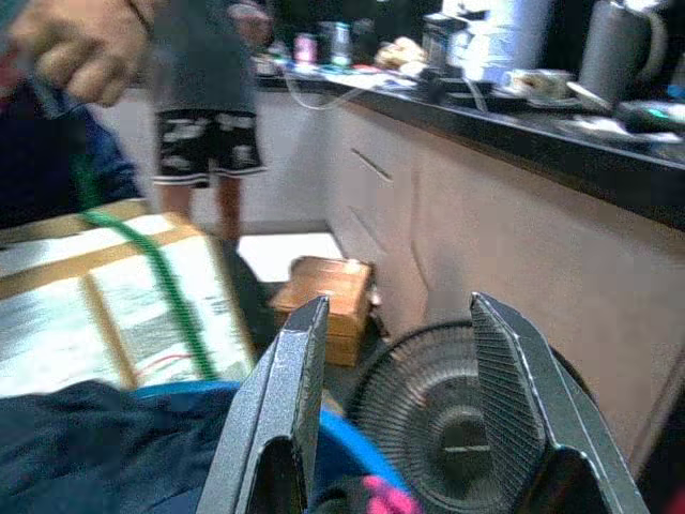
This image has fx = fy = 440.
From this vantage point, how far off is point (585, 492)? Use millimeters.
Roughly 64 mm from the viewpoint.
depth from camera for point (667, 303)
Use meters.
It's roughly 0.482 m from the lens.
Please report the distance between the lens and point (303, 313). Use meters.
The camera is 0.099 m from point (303, 313).
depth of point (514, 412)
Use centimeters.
About 7.8 cm.
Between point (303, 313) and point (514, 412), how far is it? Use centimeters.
Just about 4.7 cm.
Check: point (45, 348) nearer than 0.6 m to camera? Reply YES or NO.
YES.
